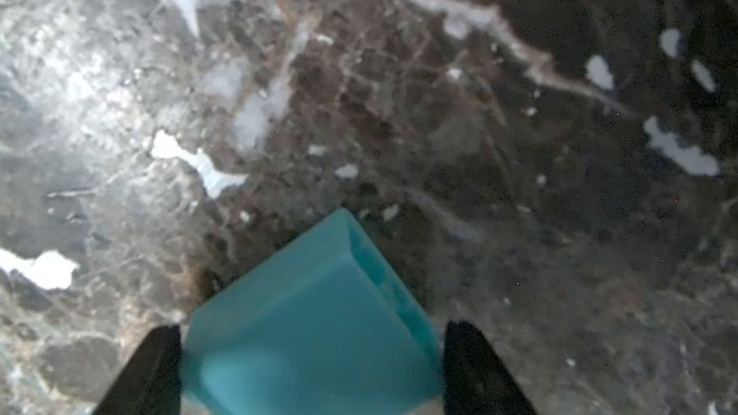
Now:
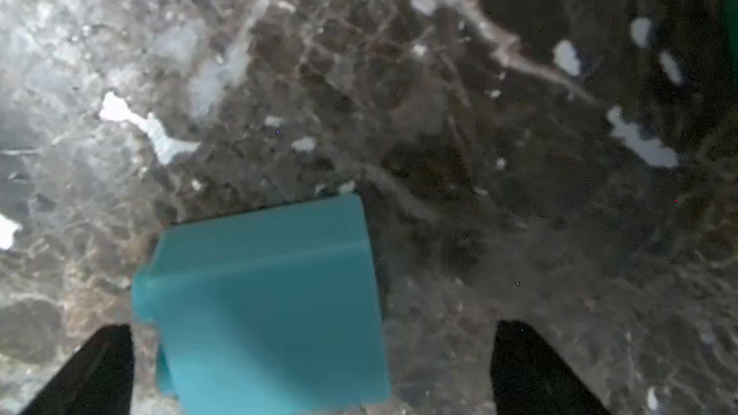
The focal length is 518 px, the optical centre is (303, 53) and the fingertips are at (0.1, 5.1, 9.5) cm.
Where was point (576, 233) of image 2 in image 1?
[622, 246]
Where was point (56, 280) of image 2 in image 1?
[112, 317]
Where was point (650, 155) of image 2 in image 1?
[690, 163]
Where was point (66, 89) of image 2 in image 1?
[119, 131]
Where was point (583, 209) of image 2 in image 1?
[627, 221]
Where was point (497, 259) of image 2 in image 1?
[544, 276]
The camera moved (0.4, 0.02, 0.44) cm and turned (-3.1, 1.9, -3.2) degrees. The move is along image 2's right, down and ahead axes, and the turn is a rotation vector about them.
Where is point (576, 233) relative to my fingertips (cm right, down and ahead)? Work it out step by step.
In image 1: (622, 246)
Lens distortion: small
With the camera's turn undone = (622, 246) rotated by (3.1, -1.9, 3.2) degrees = (583, 228)
Disparity in x = 583 - 576 = 7 px, too small to triangulate
Estimated depth ≈ 10.3 cm
Right of the camera ≈ 5.4 cm
Down from the camera ≈ 3.3 cm
From the fingertips = (right, down, depth) - fingertips = (5.4, 3.3, 10.3) - (0.1, 5.1, 9.5) = (5.3, -1.8, 0.8) cm
Between the fingers? no
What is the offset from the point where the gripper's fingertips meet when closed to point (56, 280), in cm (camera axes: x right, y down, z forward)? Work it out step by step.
In image 1: (112, 317)
Lens distortion: small
With the camera's turn undone = (112, 317) rotated by (3.1, -1.9, 3.2) degrees = (84, 275)
Disparity in x = 84 - 56 = 28 px
Pixels from centre = 84 - 303 = -219 px
Depth = (focal length * move right - pixels from centre * move ahead) / disparity = (518 * 0.4 - (-219) * 0.44) / 28 = (207.2 - (-96.36)) / 28 = 303.56 / 28 = 10.8 cm
Right of the camera ≈ -5.2 cm
Down from the camera ≈ 4.4 cm
From the fingertips = (right, down, depth) - fingertips = (-5.2, 4.4, 10.8) - (0.1, 5.1, 9.5) = (-5.3, -0.7, 1.3) cm
Between the fingers? no
